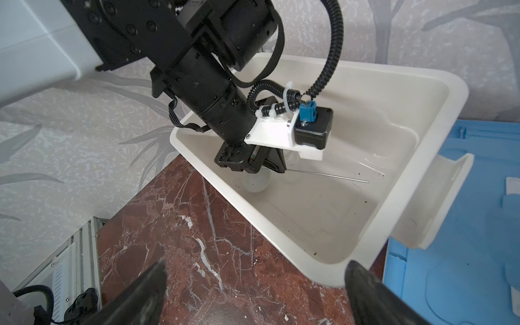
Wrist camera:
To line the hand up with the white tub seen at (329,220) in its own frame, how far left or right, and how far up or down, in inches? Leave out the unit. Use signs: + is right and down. (5.3, 5.3)
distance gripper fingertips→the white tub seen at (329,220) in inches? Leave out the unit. 10.2
